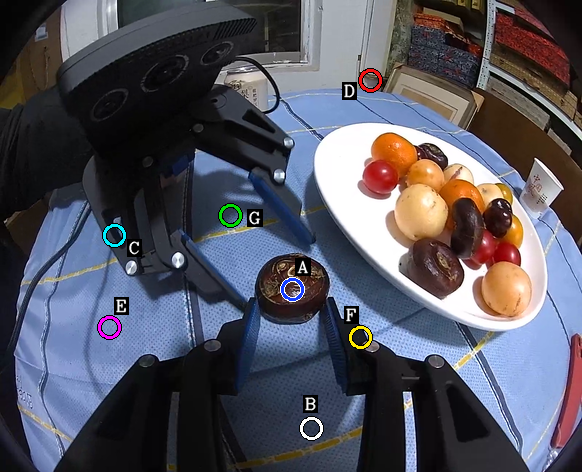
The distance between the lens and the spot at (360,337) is nine centimetres.
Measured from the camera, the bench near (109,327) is twelve centimetres away.
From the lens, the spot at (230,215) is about eighteen centimetres away.
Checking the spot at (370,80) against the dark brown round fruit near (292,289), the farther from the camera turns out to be the spot at (370,80).
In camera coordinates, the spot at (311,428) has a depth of nine centimetres.
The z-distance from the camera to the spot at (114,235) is ten centimetres.
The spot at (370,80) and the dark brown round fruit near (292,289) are one hundred sixty-two centimetres apart.
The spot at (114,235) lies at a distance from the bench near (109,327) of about eight centimetres.
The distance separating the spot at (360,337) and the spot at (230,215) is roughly fourteen centimetres.
